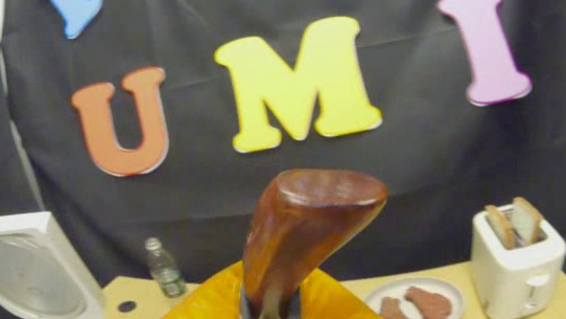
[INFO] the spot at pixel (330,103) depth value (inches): 29.8
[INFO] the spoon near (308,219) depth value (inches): 3.0
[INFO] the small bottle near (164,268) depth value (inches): 25.4
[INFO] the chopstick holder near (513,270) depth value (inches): 15.0
